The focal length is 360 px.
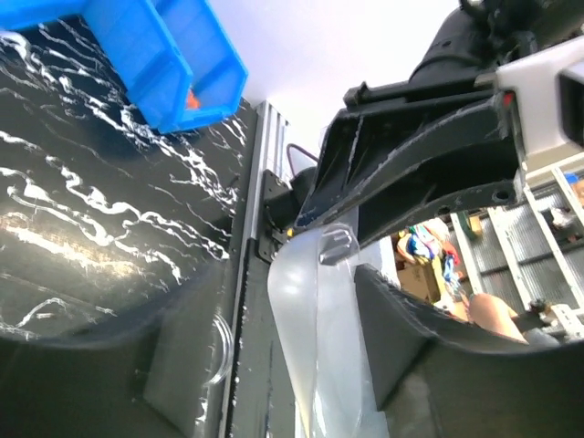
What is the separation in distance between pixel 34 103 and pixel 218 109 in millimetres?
251

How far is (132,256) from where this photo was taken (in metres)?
0.414

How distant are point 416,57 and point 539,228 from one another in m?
3.705

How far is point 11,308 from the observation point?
305 mm

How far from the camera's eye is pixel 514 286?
360.9cm

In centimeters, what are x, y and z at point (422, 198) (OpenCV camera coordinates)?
(7.8, -1.5, 21.6)

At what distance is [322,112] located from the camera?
858mm

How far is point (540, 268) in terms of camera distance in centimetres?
351.9

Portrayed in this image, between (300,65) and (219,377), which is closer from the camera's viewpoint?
(219,377)

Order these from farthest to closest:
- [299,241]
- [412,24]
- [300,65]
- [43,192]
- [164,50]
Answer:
1. [300,65]
2. [412,24]
3. [164,50]
4. [43,192]
5. [299,241]

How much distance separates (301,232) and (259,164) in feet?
1.639

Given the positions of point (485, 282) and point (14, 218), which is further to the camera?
point (485, 282)

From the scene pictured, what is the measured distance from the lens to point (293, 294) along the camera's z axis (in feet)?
0.563

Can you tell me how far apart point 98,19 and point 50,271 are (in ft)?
1.148

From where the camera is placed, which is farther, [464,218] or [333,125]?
[464,218]

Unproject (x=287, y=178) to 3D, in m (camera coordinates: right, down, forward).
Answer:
(-0.012, -0.094, 0.760)

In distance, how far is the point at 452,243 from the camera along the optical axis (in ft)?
12.778

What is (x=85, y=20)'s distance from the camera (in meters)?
0.487

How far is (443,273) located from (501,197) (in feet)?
9.983

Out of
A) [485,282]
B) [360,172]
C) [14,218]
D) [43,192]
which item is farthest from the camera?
[485,282]

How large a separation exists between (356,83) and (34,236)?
0.682 meters

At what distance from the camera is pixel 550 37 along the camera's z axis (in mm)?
208

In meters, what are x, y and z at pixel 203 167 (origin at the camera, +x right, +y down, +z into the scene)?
(-0.144, -0.088, 0.569)
